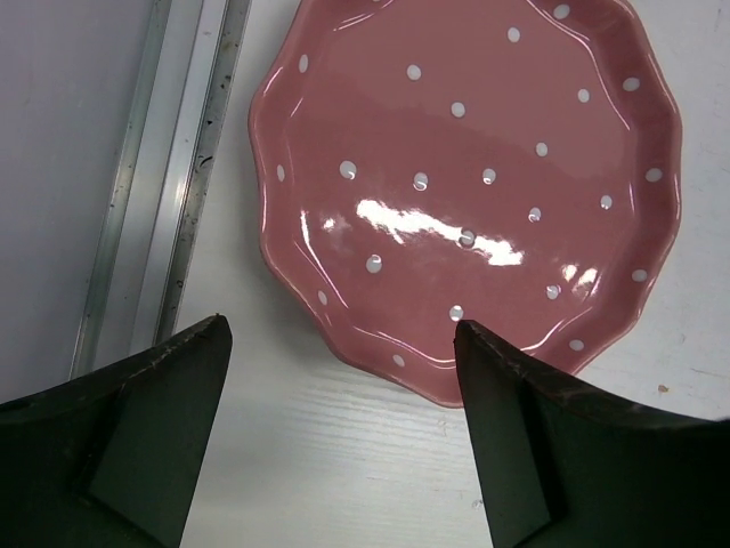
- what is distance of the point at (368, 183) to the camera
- 185 millimeters
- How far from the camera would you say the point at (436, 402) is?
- 184 millimeters
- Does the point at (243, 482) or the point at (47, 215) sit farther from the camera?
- the point at (243, 482)
